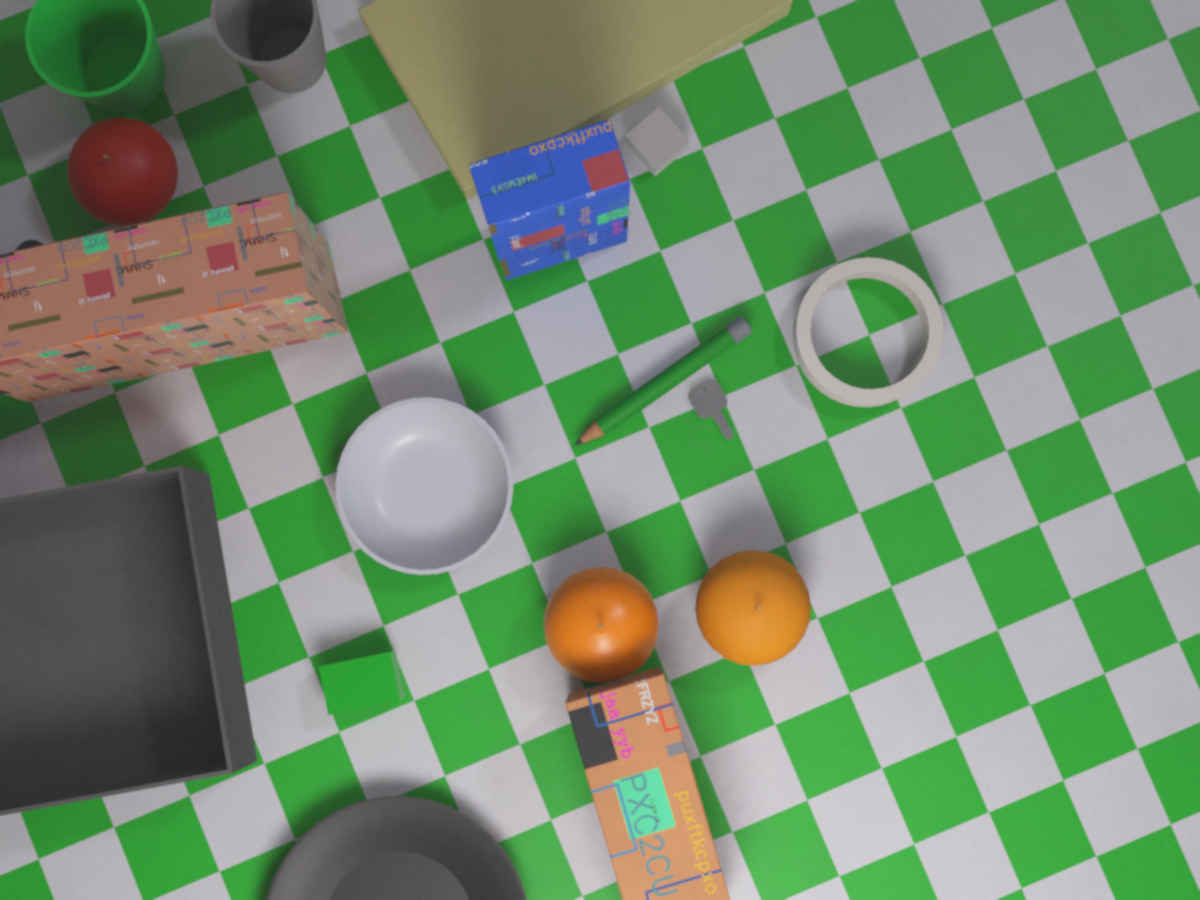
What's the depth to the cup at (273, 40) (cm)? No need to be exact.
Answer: 120 cm.
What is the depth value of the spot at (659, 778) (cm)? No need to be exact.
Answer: 108 cm.
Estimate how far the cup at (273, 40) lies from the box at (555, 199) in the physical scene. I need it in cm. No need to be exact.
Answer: 30 cm.
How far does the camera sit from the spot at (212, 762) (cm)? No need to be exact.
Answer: 117 cm.
